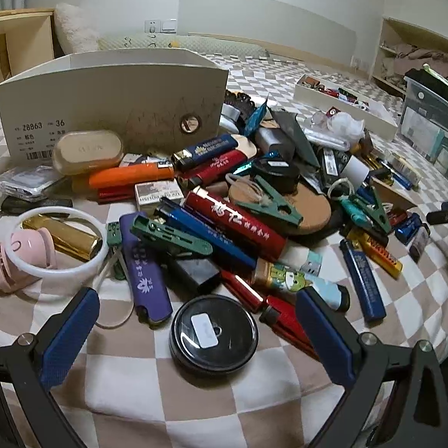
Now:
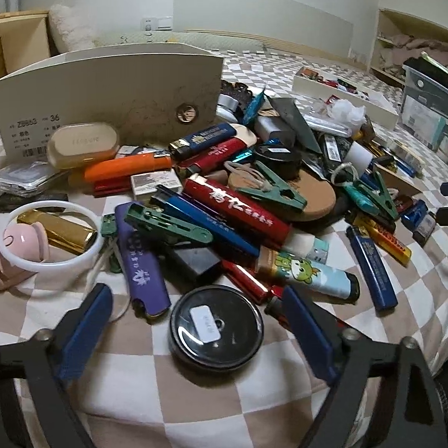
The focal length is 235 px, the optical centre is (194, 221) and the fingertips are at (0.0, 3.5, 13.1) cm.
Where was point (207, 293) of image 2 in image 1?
[206, 302]
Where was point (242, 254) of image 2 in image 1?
[241, 265]
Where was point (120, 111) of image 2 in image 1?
[124, 119]
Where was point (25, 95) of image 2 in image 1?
[31, 99]
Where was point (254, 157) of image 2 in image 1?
[254, 171]
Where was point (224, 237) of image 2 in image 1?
[223, 249]
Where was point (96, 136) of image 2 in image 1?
[101, 144]
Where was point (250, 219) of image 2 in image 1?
[249, 233]
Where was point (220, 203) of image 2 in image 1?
[221, 216]
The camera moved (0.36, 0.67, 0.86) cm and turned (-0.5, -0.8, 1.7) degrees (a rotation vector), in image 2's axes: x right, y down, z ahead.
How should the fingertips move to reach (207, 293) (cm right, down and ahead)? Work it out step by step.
Match in image 1: (206, 302)
Lens distortion: small
Corrected for the turn = (206, 302) rotated by (0.5, 0.8, -1.7) degrees = (212, 299)
Shift in y = 299 − 293 = 6 px, too small to triangulate
Estimated depth ≈ 12.2 cm
Right of the camera ≈ 0.7 cm
Down from the camera ≈ 3.9 cm
From the fingertips = (right, down, depth) − fingertips = (0.7, 3.9, 12.2) − (0.0, 3.5, 13.1) = (0.7, 0.4, -0.9) cm
Would the fingertips close on that exact spot? yes
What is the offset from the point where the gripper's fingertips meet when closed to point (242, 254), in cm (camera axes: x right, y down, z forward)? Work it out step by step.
Match in image 1: (241, 265)
Lens distortion: small
Corrected for the turn = (241, 265) rotated by (0.5, 0.8, -1.7) degrees = (246, 262)
Shift in y = 262 − 254 = 8 px, too small to triangulate
Estimated depth ≈ 14.6 cm
Right of the camera = (x − centre x) × depth / focal length = (242 − 194) × 14.6 / 235 = 3.0 cm
Down from the camera = (y − centre y) × depth / focal length = (254 − 221) × 14.6 / 235 = 2.1 cm
From the fingertips = (right, down, depth) − fingertips = (3.0, 2.1, 14.6) − (0.0, 3.5, 13.1) = (3.0, -1.4, 1.5) cm
Would the fingertips close on that exact spot? no
